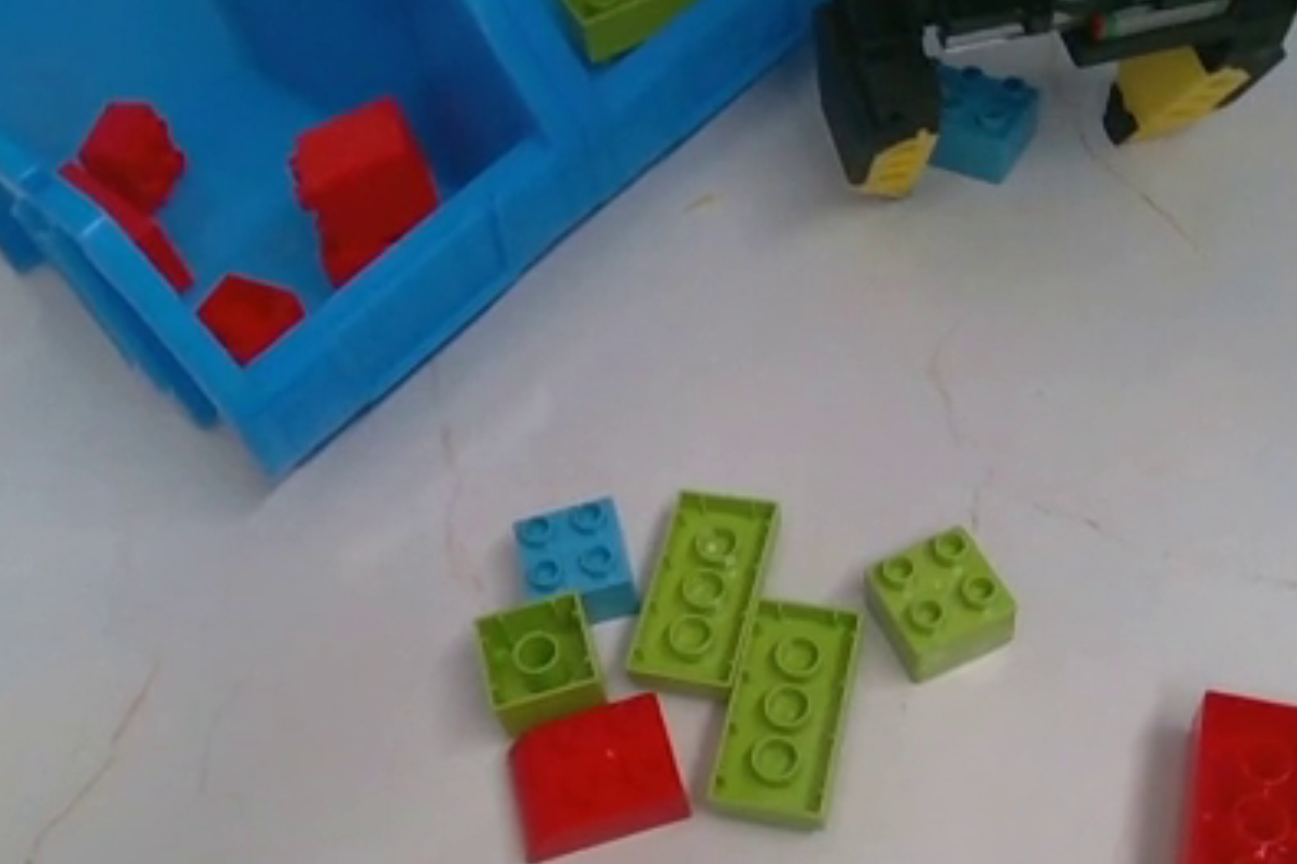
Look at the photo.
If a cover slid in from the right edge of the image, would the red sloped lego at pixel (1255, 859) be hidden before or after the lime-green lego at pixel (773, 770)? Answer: before
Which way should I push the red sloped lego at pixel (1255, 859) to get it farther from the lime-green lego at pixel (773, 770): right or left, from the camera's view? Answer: right
